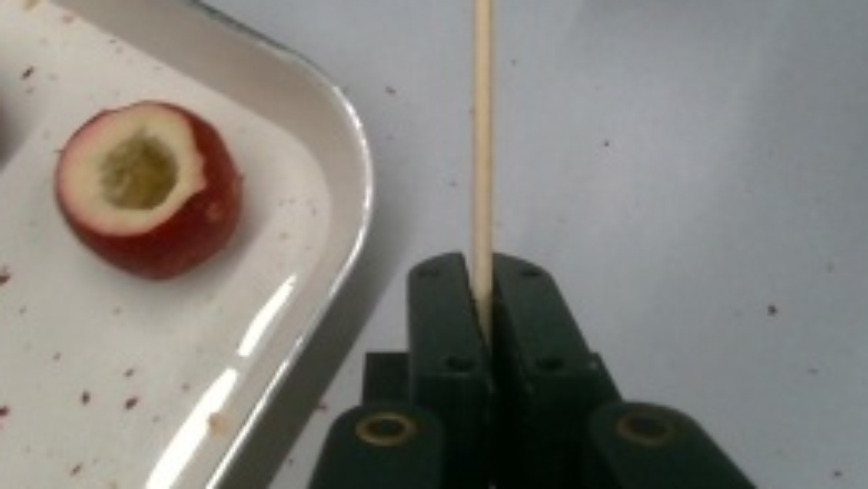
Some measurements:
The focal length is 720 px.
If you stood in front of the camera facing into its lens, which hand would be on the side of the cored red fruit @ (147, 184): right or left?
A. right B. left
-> A
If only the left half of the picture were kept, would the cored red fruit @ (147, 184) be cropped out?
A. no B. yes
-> A
